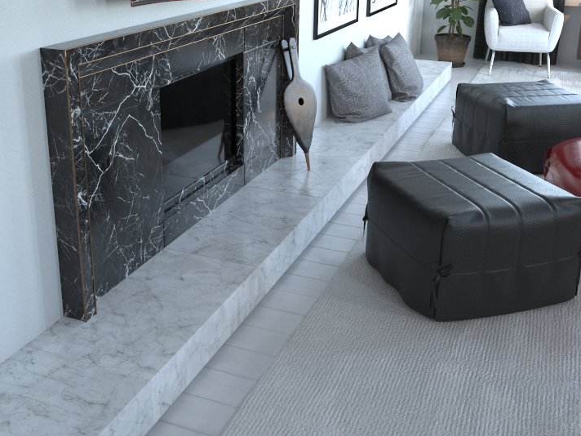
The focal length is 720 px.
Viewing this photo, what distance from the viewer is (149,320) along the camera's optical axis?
80.9 inches

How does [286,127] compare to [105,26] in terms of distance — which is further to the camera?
[286,127]

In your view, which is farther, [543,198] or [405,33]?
[405,33]

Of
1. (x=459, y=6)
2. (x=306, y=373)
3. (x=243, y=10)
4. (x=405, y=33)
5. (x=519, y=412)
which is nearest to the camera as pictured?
(x=519, y=412)

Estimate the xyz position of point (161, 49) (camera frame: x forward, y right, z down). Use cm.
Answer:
(222, -40, -53)

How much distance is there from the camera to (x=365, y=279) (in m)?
2.64

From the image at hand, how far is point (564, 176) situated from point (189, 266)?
1.54m

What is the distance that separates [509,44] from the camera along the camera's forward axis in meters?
5.91

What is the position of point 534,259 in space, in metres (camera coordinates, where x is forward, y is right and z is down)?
(2.38, 0.78, 0.13)

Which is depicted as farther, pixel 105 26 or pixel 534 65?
pixel 534 65

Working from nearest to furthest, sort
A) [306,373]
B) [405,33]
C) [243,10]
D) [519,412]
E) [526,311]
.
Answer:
[519,412], [306,373], [526,311], [243,10], [405,33]

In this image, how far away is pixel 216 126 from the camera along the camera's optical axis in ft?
9.26

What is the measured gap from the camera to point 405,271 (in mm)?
2450

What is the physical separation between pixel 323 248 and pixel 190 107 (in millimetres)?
769

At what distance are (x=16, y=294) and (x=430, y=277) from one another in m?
1.24

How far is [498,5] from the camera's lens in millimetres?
6007

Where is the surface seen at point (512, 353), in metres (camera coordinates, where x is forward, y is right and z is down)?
(2.23, 0.66, 0.40)

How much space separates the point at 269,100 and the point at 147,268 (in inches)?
44.9

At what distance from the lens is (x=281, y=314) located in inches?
94.6

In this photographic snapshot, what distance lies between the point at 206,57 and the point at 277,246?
718 mm

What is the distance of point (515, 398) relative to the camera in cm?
203

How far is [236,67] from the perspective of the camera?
113 inches

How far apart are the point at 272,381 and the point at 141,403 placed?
16.7 inches
